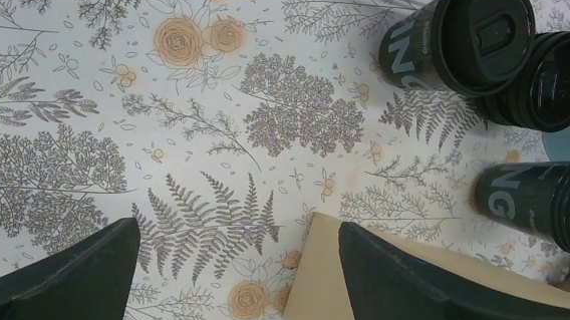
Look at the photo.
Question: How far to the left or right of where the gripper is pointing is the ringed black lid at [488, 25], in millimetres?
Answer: 179 millimetres right

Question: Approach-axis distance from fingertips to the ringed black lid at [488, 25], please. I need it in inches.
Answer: 7.3 inches

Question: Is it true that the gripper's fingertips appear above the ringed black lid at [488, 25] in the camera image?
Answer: no

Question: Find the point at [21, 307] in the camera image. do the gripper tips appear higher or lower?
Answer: higher

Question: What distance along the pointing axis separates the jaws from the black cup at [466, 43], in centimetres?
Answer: 17.1 centimetres

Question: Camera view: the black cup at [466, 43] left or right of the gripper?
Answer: right

